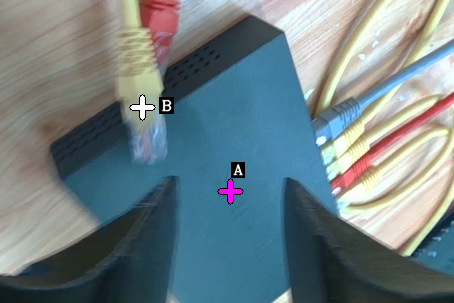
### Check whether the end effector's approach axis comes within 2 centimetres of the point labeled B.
no

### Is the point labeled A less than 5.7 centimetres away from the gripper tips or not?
yes

